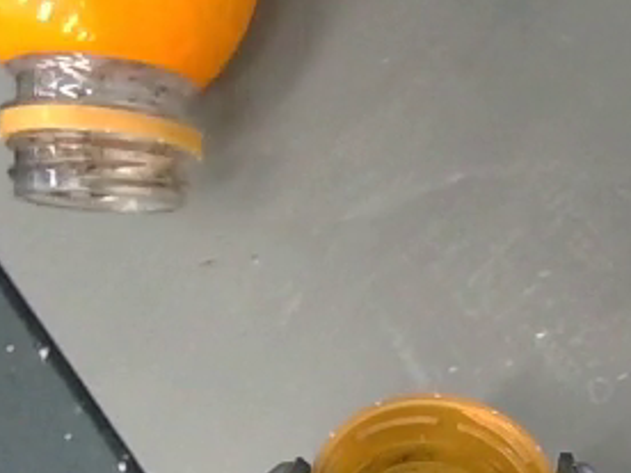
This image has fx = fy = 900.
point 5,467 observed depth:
24.3 centimeters
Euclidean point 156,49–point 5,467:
12.2 centimeters
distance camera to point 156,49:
18.9 centimeters
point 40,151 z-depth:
19.1 centimeters
